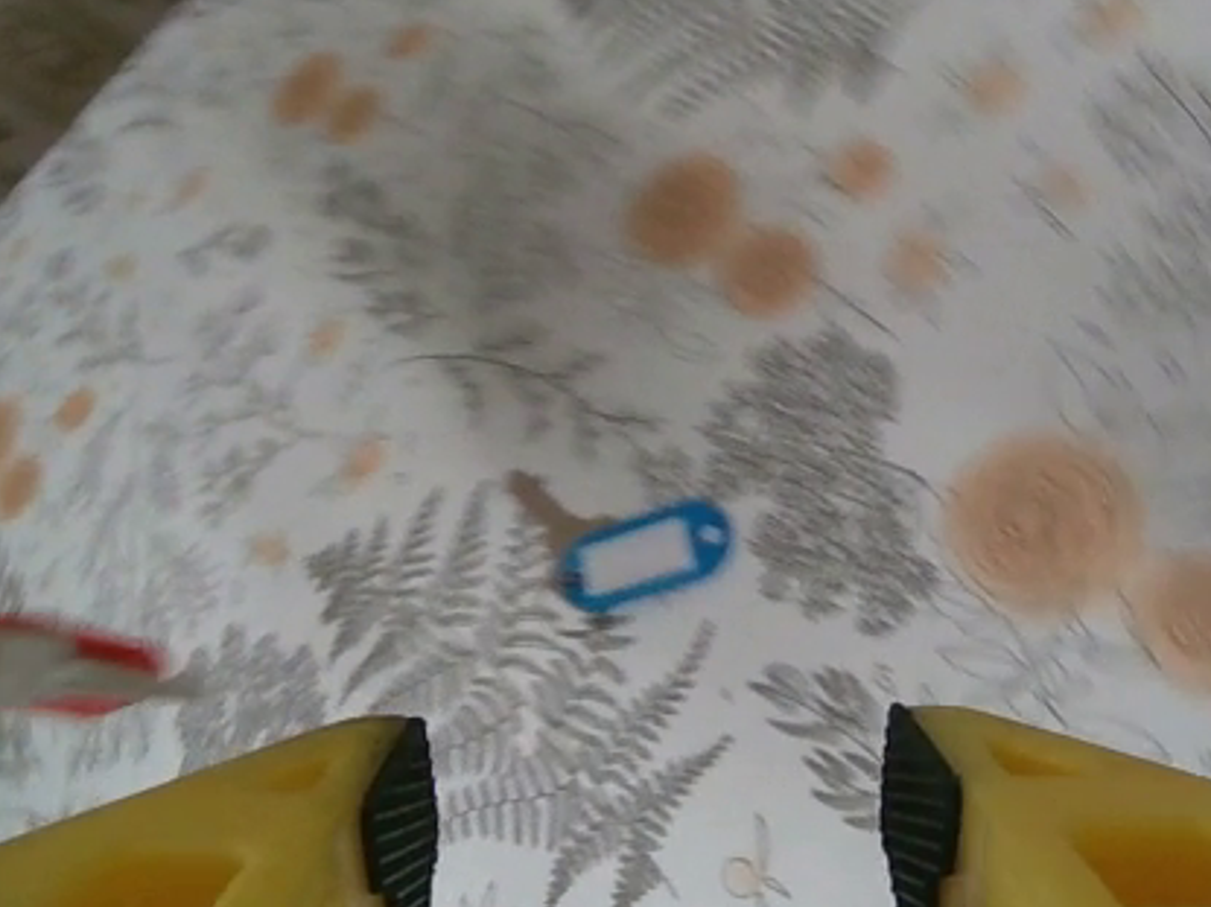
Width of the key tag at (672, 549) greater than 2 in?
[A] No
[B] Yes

A

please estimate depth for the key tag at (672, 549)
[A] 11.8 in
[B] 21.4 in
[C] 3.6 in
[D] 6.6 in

A

